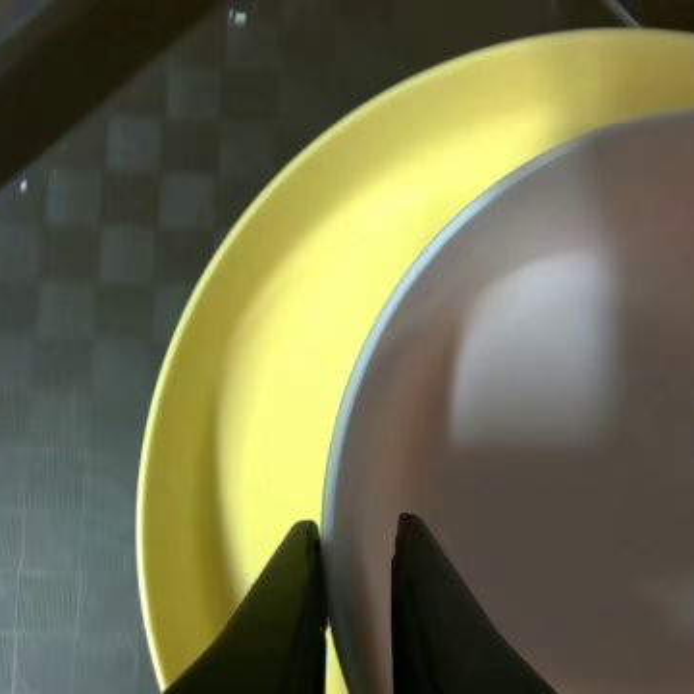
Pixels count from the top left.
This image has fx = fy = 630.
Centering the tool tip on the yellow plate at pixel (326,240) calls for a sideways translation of 4 millimeters left.
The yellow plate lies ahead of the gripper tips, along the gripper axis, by 53 millimeters.
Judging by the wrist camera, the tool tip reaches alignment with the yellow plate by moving up.
